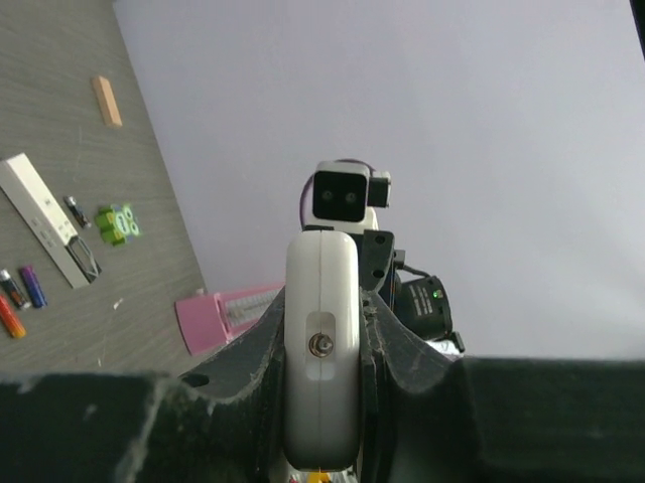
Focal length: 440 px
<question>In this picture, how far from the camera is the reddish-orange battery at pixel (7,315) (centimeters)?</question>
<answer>Estimated at 40.2 centimeters.</answer>
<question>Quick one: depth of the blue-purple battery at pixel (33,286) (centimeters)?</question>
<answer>The blue-purple battery at pixel (33,286) sits about 44.2 centimeters away.</answer>
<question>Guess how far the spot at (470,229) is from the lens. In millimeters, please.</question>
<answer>Around 844 millimeters.</answer>
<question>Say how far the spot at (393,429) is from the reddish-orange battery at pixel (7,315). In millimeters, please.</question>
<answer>Close to 449 millimeters.</answer>
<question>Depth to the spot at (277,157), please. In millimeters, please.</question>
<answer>Roughly 866 millimeters.</answer>
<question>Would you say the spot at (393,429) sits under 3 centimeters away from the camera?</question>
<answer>no</answer>
